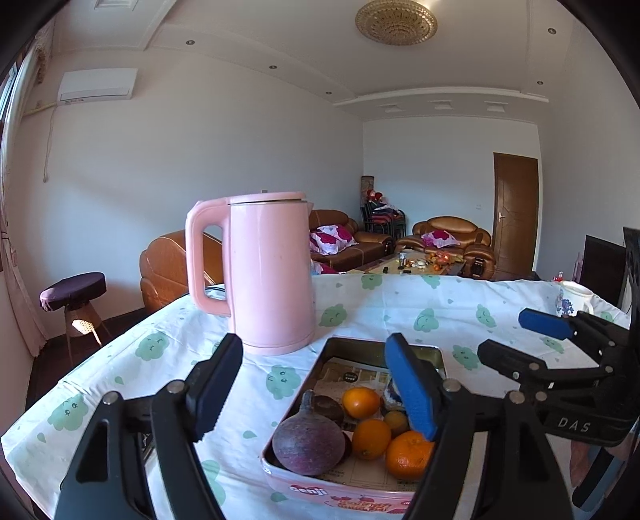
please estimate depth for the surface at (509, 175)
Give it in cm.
About 292.8 centimeters
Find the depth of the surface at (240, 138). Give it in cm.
About 245.7 centimeters
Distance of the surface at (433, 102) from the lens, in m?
About 2.909 meters
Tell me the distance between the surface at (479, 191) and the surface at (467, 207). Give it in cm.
About 39.2 centimeters
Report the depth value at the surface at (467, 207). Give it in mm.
About 3533 millimeters
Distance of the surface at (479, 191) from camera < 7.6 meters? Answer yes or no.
Yes
